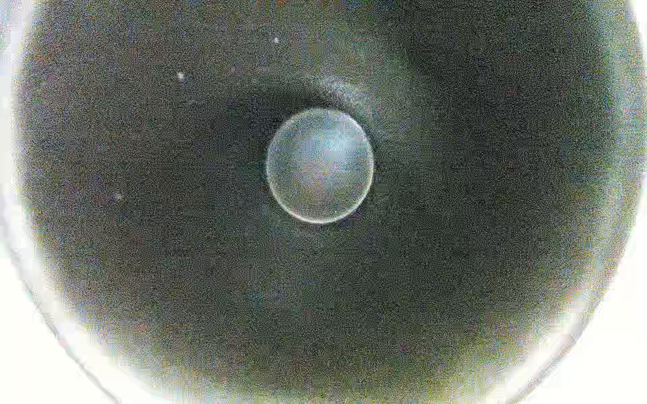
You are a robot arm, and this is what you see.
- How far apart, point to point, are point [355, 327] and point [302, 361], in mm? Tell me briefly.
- Between point [355, 327] and point [302, 361], the distance is 18 mm.
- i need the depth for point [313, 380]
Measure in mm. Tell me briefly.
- The camera sees point [313, 380] at a depth of 59 mm.
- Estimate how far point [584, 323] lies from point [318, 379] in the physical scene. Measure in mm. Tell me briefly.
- A string stretched from point [318, 379] to point [584, 323] would measure 55 mm.
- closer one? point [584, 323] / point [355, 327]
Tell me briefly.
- From the camera's viewpoint, the closer of point [584, 323] and point [355, 327] is point [584, 323].
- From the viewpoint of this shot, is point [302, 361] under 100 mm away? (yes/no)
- Yes
